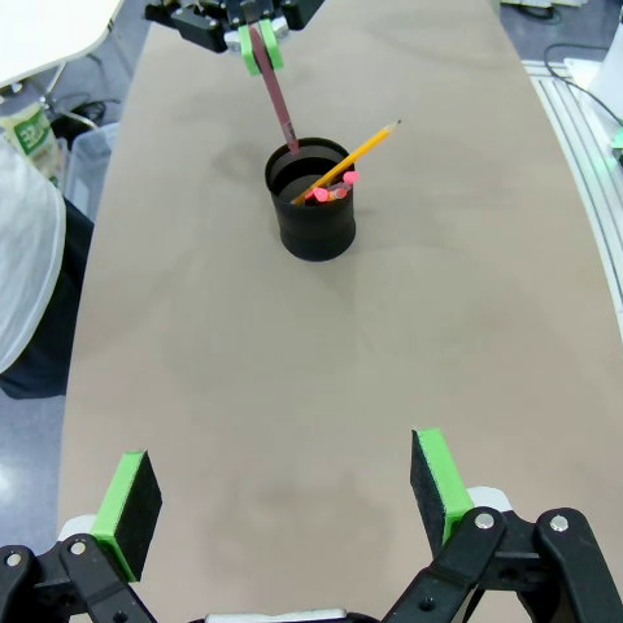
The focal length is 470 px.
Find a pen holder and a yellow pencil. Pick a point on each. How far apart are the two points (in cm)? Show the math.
Pen holder: at (316, 232), depth ~ 44.3 cm
Yellow pencil: at (347, 162), depth ~ 37.5 cm
Difference in the image plane ~ 5.2 cm
Depth difference = 44.3 - 37.5 = 6.8 cm
Straight-line distance = sqrt(difference in the image plane**2 + depth difference**2) = sqrt(5.2**2 + 6.8**2) = 8.6 cm
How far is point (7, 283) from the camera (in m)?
0.601
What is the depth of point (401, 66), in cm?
58.4
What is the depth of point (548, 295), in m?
0.437
